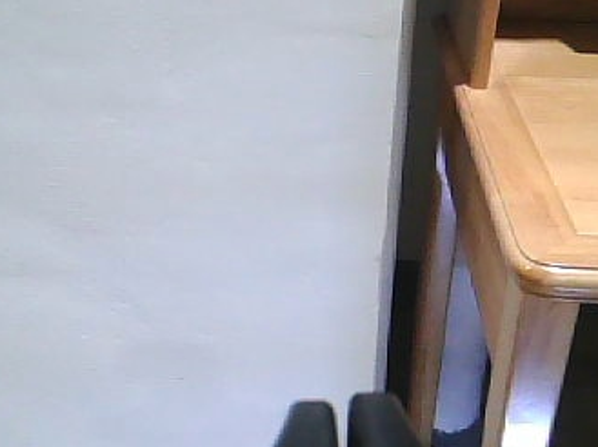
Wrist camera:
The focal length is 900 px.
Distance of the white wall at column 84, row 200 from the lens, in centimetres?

84.9 cm.

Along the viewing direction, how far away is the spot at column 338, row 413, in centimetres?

92.4 cm.

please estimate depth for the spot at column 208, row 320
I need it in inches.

35.9 in.

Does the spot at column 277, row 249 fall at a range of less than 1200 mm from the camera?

Yes.

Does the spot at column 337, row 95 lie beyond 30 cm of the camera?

Yes.

